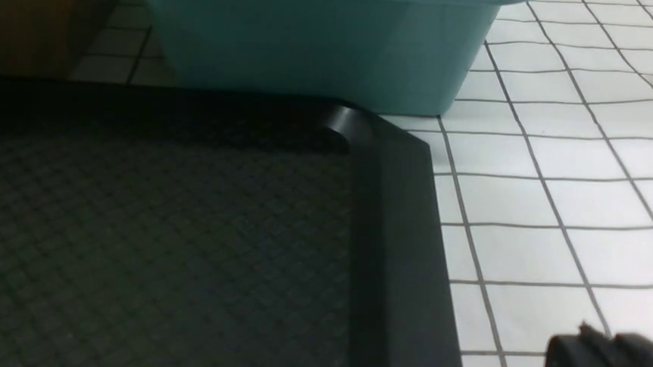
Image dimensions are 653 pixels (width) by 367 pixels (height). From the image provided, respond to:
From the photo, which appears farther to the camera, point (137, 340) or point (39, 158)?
point (39, 158)

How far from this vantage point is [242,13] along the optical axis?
1.177 ft

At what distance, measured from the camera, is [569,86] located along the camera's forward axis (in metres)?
0.443

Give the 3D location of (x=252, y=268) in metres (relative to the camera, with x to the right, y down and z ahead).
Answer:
(-0.032, 0.037, 0.302)

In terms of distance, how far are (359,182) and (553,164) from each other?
110 mm

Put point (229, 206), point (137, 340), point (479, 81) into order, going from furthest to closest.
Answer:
point (479, 81) > point (229, 206) > point (137, 340)

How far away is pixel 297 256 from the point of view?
30.7 cm

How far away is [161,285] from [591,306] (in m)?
0.183

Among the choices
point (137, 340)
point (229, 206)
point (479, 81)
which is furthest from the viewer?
point (479, 81)

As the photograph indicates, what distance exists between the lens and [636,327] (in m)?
0.281

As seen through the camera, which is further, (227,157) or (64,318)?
(227,157)

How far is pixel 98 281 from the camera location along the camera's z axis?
294mm

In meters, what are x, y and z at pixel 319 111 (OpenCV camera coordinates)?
(-0.004, -0.041, 0.392)

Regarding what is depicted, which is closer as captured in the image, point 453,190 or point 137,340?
point 137,340

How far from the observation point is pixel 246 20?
36.2 centimetres

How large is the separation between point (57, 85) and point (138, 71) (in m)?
0.060

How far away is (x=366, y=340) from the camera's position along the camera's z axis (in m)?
0.267

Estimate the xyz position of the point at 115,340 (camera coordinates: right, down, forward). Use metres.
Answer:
(-0.082, 0.061, 0.268)

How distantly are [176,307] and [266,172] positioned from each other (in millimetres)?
99

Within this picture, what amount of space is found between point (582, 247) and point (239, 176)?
0.173m

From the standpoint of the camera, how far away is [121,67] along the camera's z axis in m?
0.447

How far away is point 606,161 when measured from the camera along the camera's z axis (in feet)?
1.234

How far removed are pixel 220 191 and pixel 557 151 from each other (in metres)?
0.188
